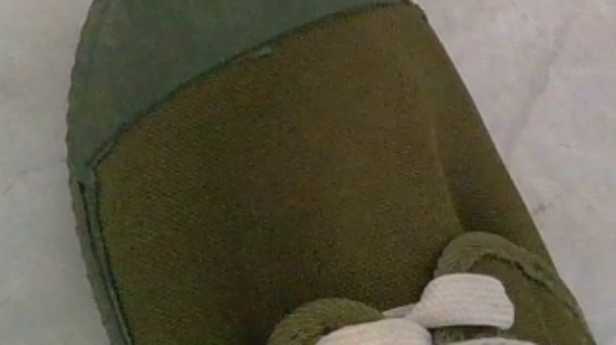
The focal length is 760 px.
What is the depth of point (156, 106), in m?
0.151
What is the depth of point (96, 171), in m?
0.148
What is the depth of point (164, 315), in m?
0.144
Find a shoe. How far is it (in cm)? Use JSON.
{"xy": [283, 158], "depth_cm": 15.5}
